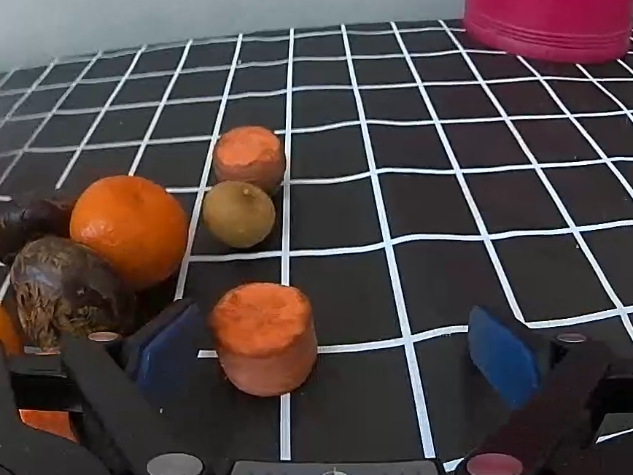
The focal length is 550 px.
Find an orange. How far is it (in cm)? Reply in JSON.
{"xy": [122, 216], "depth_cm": 17.0}
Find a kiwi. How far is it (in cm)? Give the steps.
Position in the image: (235, 209)
Edges: (203, 207), (274, 222)
Apparent span = √((274 − 203)² + (222 − 207)²) = 73 px
True span ≈ 2.7 cm
Depth = focal length × true span / apparent span = 550 × 2.7 / 73 = 20.3 cm
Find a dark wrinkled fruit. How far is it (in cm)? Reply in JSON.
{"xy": [65, 288], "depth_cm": 14.5}
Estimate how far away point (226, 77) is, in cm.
34.6
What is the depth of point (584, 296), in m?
0.18
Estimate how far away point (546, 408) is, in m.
0.07
